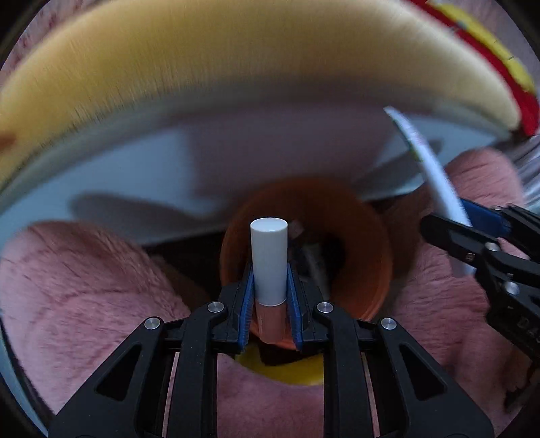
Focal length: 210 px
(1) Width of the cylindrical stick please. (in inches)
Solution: The real width of the cylindrical stick is roughly 0.7 in.
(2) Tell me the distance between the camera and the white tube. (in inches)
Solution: The range from the camera to the white tube is 3.5 in.
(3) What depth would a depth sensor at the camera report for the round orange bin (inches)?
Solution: The round orange bin has a depth from the camera of 11.3 in.
